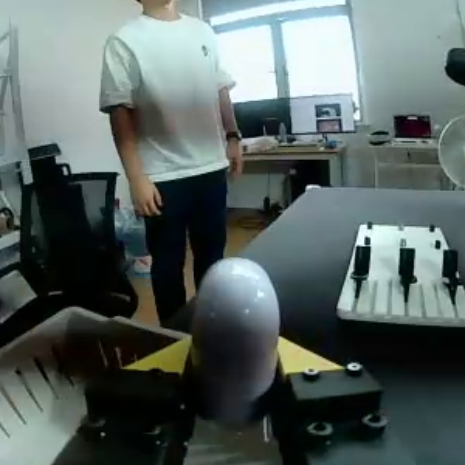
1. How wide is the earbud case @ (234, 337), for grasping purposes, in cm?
~2.4 centimeters
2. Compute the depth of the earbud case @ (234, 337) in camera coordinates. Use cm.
~8.1 centimeters
